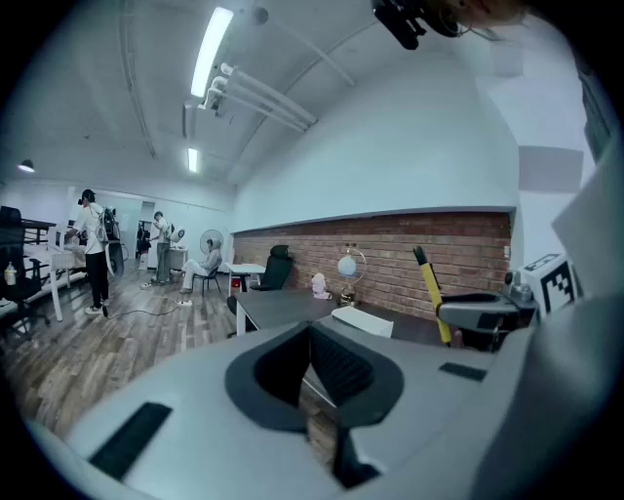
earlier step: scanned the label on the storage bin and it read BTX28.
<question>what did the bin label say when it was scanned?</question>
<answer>it said BTX28.</answer>
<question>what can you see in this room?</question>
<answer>there are a few people, some desks and chairs, a globe, a standing fan, a brick wall section and ceiling lights.</answer>
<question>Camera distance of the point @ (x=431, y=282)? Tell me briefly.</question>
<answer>Looks like 0.17 m.</answer>
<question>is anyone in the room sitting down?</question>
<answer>yes, one person is sitting on a chair toward the back.</answer>
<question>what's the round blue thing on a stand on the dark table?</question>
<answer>it looks like a small globe.</answer>
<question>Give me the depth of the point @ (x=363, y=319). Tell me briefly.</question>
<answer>About 0.59 m from the camera.</answer>
